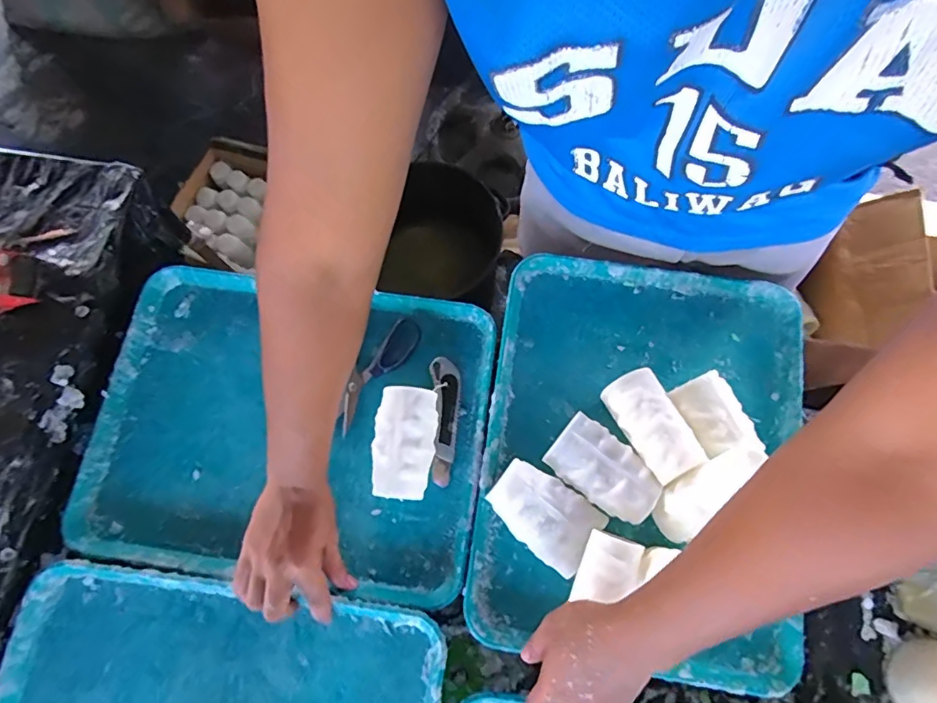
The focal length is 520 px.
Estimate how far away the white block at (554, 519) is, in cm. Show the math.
Edges: (494, 484), (584, 550)
Actual span ≈ 11.9 cm
Span in pixels = √((584 - 494)² + (550 - 484)²) = 112 px
Depth = focal length · actual span / span in pixels = 520 · 11.9 / 112 = 55.2 cm
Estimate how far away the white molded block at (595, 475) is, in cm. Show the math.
Edges: (560, 434), (654, 507)
Actual span ≈ 13.0 cm
Span in pixels = √((654 - 560)² + (507 - 434)²) = 119 px
Depth = focal length · actual span / span in pixels = 520 · 13.0 / 119 = 56.8 cm
